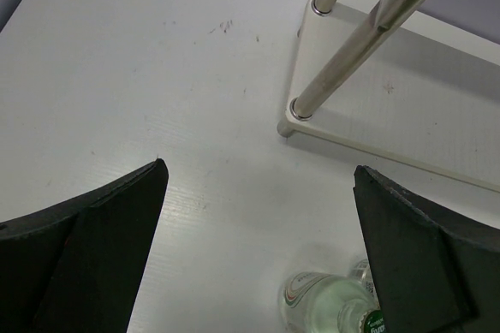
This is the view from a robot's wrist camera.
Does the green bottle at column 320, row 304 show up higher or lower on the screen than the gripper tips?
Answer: lower
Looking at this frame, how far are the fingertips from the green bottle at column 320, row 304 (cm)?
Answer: 19.1 centimeters
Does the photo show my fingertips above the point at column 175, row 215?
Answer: yes
